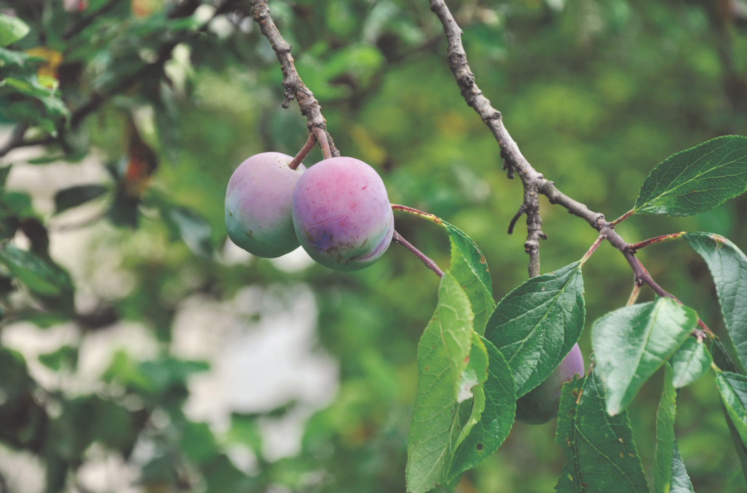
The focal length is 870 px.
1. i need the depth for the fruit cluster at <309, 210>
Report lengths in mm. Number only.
310
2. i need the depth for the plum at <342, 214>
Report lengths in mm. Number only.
312
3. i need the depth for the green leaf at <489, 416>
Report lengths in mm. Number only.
310
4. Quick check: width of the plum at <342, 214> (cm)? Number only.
3.5
